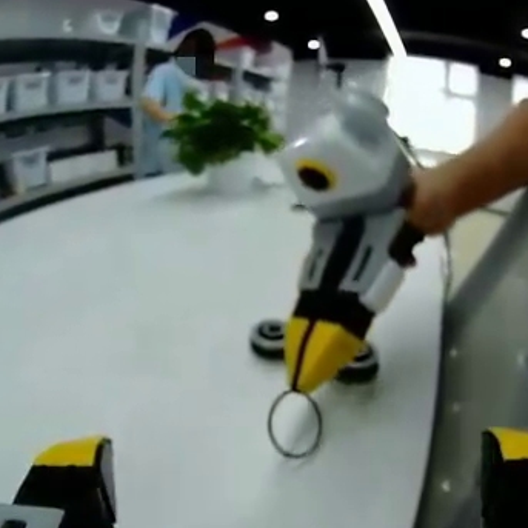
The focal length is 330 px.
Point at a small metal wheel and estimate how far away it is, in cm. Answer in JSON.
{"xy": [268, 336], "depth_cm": 27.9}
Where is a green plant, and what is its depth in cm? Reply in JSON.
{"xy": [213, 133], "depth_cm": 81.2}
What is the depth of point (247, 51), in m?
3.121
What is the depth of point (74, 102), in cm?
162.8
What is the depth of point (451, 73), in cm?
382.5
